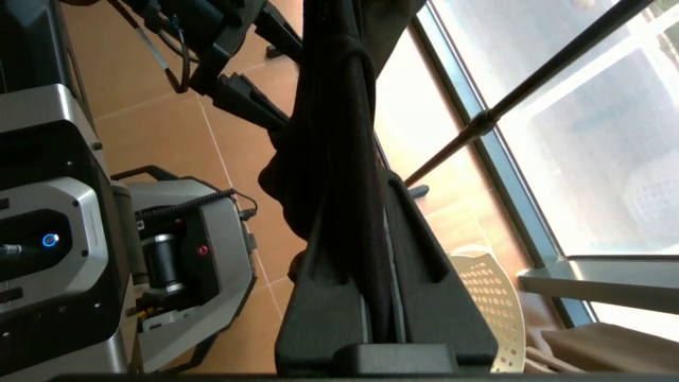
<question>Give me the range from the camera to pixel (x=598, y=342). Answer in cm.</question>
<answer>100.9 cm.</answer>
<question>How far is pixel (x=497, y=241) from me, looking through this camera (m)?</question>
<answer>1.321 m.</answer>
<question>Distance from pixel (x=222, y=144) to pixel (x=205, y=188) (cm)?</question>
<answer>32.5 cm.</answer>
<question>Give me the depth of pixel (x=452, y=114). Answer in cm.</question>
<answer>139.0 cm.</answer>
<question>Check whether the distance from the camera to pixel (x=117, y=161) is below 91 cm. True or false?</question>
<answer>False.</answer>
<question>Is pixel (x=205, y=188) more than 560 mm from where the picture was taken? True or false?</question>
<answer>True.</answer>
